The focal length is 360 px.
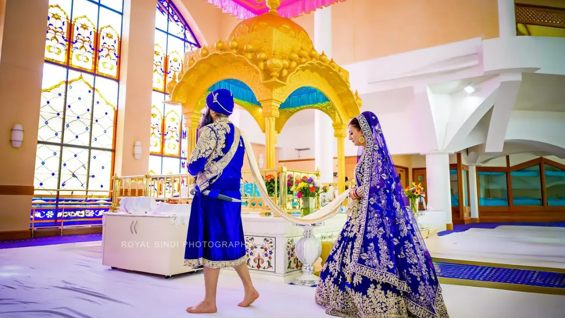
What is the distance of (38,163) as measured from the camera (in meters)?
8.60

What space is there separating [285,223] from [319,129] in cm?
576

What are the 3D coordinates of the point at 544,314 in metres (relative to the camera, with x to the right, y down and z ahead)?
(1.99, 1.18, 2.72)

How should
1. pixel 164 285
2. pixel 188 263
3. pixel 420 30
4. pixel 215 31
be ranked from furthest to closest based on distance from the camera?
pixel 215 31 → pixel 420 30 → pixel 164 285 → pixel 188 263

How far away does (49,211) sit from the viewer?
8.57 metres

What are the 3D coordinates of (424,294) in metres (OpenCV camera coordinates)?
(0.97, 0.92, 2.43)

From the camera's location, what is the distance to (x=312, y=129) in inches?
570

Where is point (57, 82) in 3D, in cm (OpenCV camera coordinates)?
(-573, -195, 910)

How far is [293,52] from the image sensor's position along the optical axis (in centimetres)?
489

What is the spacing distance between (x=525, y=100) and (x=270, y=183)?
9978 mm

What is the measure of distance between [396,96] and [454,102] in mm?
1661

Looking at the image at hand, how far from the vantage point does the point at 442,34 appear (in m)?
9.60

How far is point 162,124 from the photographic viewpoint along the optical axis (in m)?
11.6

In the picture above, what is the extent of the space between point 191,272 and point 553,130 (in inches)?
497

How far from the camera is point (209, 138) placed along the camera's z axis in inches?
107

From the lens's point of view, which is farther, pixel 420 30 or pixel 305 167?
pixel 305 167

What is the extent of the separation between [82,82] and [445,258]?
9.56 metres

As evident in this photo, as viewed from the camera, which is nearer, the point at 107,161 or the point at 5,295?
the point at 5,295

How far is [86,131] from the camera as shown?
31.5ft

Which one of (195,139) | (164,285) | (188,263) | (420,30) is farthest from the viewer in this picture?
(420,30)

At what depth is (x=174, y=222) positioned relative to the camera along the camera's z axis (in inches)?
154

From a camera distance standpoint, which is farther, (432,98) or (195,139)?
(432,98)

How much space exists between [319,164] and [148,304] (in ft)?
22.7
